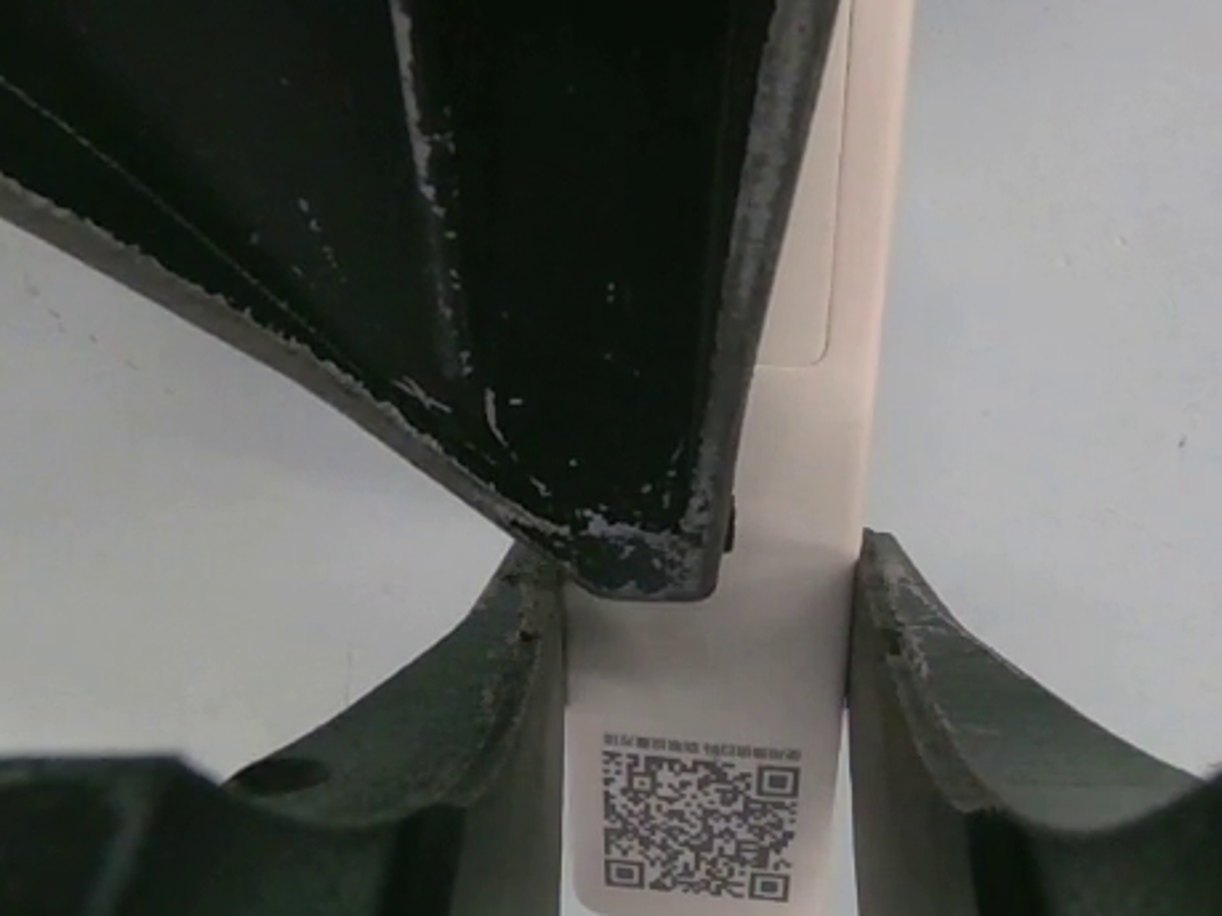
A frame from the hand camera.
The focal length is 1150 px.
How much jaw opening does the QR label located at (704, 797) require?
I'd estimate 2.4 centimetres.
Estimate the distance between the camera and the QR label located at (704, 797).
The depth is 14.4 centimetres.
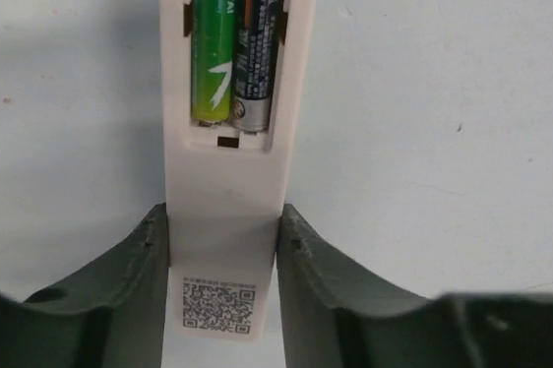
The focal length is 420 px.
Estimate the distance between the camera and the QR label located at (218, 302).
The depth is 14.6 centimetres.
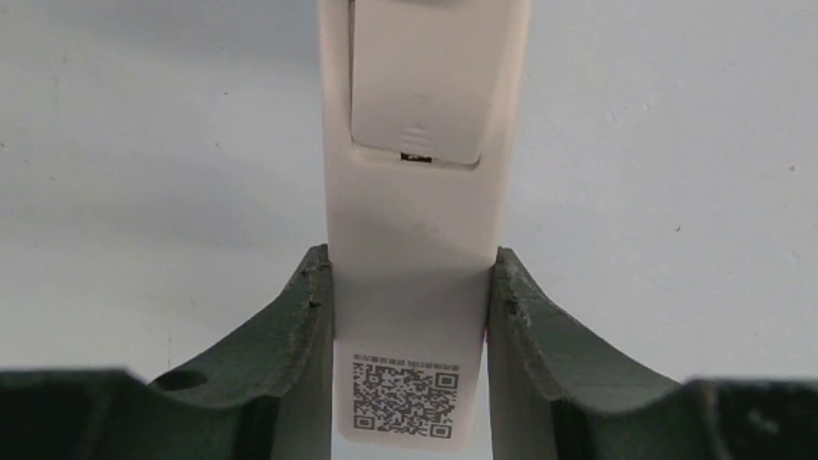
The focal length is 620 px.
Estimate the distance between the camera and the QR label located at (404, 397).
The depth is 14.7 centimetres.
